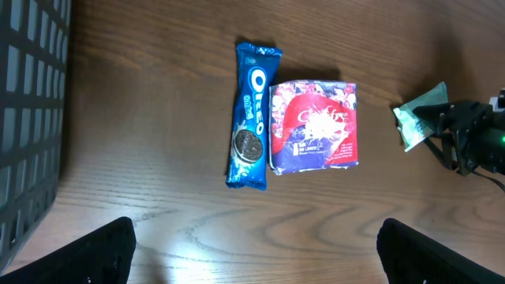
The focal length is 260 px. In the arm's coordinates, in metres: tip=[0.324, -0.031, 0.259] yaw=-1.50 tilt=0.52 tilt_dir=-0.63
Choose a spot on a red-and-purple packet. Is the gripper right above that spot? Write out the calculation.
Red-and-purple packet: pixel (312, 105)
Going straight down, the gripper lands at: (185, 154)
Offset right in the picture ≈ 0.157 m
Offset up in the picture ≈ 0.066 m
Picture right, in the arm's axes = (cos(yaw), sin(yaw)) = (cos(-1.50), sin(-1.50)) = (0.071, -0.997)
Picture up, in the arm's axes = (-sin(yaw), cos(yaw)) = (0.997, 0.071)
Move = offset right * picture right + offset up * picture up = 0.157 * (0.071, -0.997) + 0.066 * (0.997, 0.071) = (0.077, -0.152) m
New position = tip + move = (0.324, -0.031) + (0.077, -0.152) = (0.401, -0.183) m
Length of the move = sqrt(0.077^2 + (-0.152)^2) = 0.170 m
Lined up (within 0.02 m)? 0.170 >= 0.02, so no
